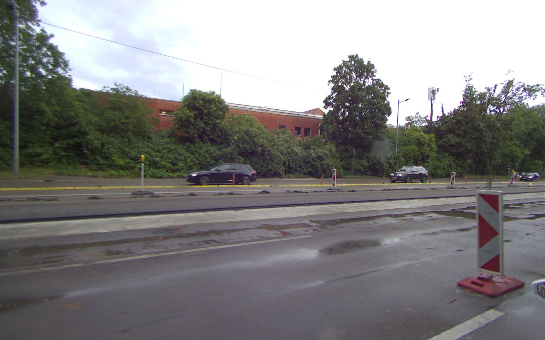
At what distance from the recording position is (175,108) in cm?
2743

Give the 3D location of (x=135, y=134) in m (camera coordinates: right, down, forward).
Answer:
(-12.61, -3.28, 25.31)

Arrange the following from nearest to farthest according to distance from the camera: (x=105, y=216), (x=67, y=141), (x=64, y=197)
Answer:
(x=105, y=216), (x=64, y=197), (x=67, y=141)

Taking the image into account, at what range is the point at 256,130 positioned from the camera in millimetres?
26636

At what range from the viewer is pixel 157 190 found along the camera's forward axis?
12795 millimetres

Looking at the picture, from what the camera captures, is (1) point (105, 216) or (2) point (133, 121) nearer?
(1) point (105, 216)

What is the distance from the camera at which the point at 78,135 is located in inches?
813

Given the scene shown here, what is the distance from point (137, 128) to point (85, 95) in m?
5.99

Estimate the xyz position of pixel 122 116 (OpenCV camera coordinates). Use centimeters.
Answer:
(-1257, -439, 2307)

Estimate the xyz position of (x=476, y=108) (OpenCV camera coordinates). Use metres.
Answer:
(31.88, -9.68, 44.18)

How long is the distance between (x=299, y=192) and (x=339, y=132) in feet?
73.6

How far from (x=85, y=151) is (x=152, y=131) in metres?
7.11

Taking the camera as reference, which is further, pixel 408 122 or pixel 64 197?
pixel 408 122

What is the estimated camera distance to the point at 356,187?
18.1 meters

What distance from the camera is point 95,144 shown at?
21204 mm

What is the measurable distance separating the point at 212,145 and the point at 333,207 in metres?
18.9

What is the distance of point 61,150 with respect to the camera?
20194 millimetres

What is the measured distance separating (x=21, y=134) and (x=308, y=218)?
70.5 feet

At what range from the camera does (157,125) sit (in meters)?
30.9

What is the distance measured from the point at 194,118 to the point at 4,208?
20389 mm

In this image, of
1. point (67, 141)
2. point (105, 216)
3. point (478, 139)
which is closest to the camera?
point (105, 216)

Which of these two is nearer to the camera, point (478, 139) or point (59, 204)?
point (59, 204)

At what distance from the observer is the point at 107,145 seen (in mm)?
21830
